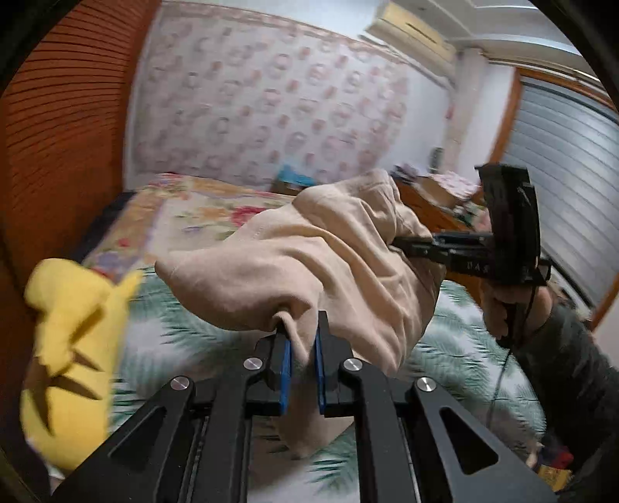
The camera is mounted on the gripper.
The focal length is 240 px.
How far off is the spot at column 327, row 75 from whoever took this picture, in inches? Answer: 57.5 inches.
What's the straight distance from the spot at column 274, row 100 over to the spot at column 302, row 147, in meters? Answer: 0.458 meters.
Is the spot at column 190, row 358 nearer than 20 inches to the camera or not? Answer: Yes.
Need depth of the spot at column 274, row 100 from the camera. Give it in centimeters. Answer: 152.8 centimeters.
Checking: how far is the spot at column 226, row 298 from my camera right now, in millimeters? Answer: 107 millimeters.
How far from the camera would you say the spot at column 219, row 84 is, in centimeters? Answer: 134.8 centimeters.
